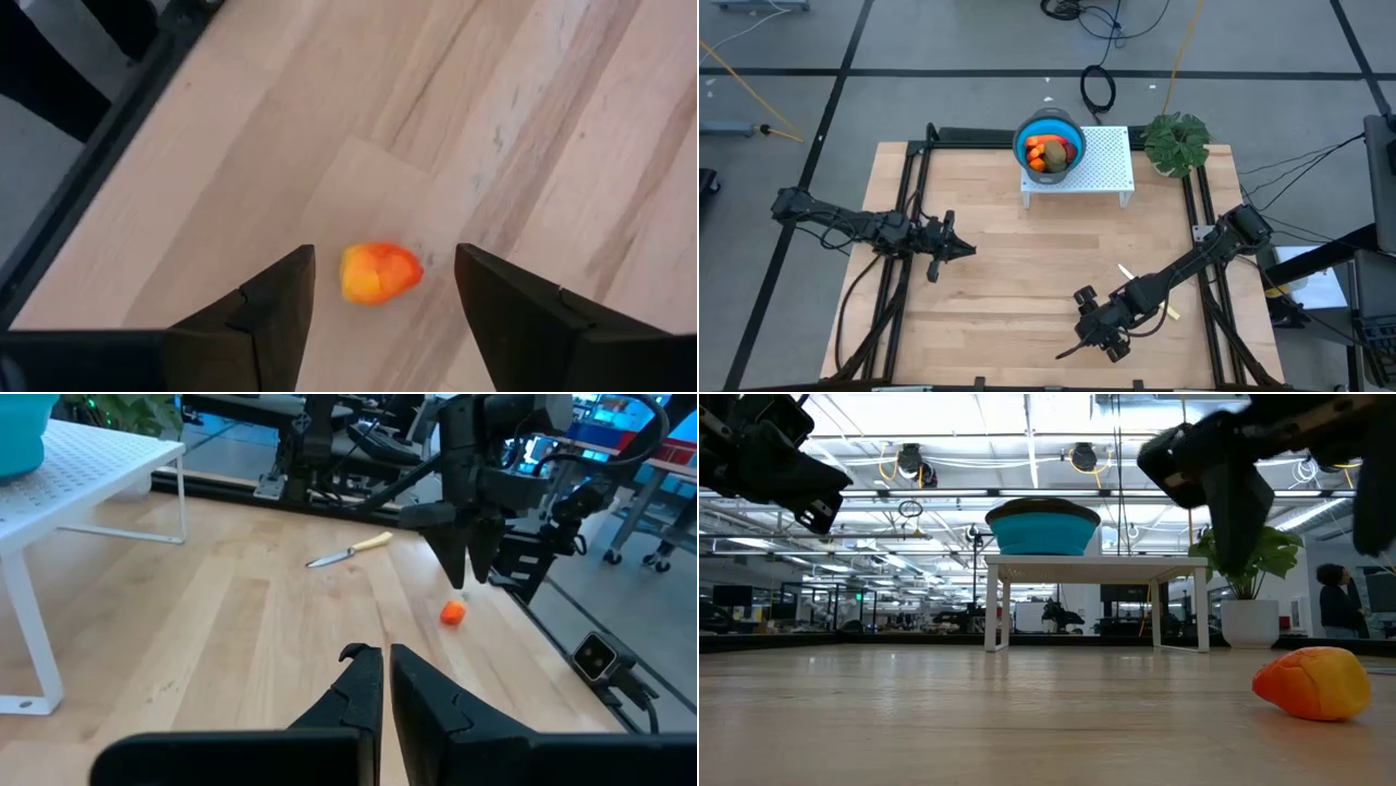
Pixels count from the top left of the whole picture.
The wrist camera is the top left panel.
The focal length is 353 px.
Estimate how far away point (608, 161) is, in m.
0.166
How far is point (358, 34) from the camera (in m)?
0.176
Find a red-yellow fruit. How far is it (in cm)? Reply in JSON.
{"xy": [380, 272], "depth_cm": 13.9}
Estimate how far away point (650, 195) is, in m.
0.164
